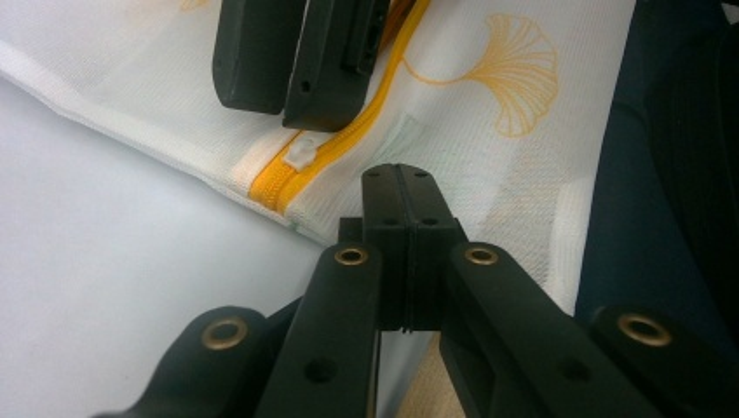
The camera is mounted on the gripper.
Which is farther out, the orange zipper seen at (340,148) or the surface at (387,230)?
=> Farther: the orange zipper seen at (340,148)
Which is farther out, the surface at (269,350) or the surface at (105,40)?
=> Farther: the surface at (105,40)
Which is farther out, the surface at (445,209) or the surface at (546,286)?
=> Farther: the surface at (546,286)
Determine the distance from the surface at (546,286) to the orange zipper seen at (340,148).
=> It's about 7.2 cm.
How far back from the lens is the surface at (466,148)?
=> Depth: 12.6 cm.
Work out how far the surface at (74,67) is from the camera's viewpoint.
=> Maybe 12.6 cm.
What's the 3D distance the surface at (74,67) to the surface at (269,350)?
=> About 12.8 cm, straight-line.
